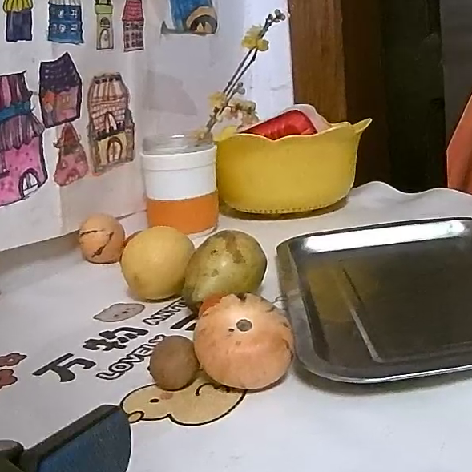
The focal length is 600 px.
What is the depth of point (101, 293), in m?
0.475
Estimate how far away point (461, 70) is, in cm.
96.9
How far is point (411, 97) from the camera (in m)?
1.013
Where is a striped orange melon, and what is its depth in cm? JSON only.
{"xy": [244, 340], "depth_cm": 29.2}
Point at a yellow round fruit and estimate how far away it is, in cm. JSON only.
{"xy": [157, 261], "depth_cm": 43.3}
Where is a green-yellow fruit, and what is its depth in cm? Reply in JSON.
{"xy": [226, 265], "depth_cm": 40.3}
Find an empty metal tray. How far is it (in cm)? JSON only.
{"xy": [466, 354], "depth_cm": 30.0}
